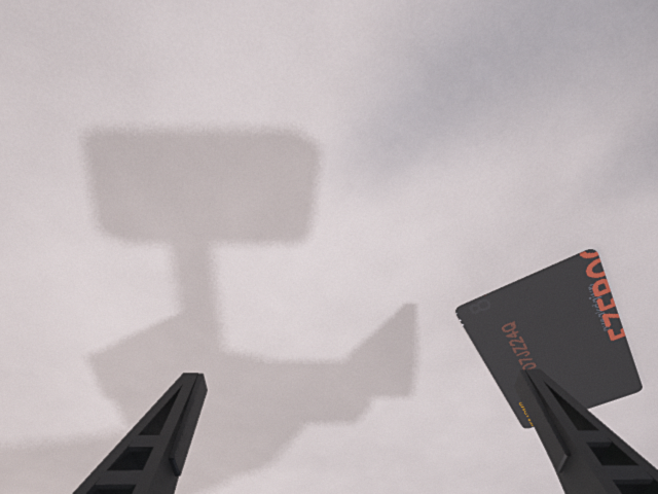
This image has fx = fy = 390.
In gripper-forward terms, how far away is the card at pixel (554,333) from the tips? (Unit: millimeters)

54 mm

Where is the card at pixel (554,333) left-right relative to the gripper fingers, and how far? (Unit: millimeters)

84 mm to the right

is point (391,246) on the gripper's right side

yes

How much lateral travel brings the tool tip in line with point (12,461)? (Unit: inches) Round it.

7 in to the left

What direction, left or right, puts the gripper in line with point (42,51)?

left

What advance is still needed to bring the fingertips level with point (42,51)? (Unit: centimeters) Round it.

6 cm

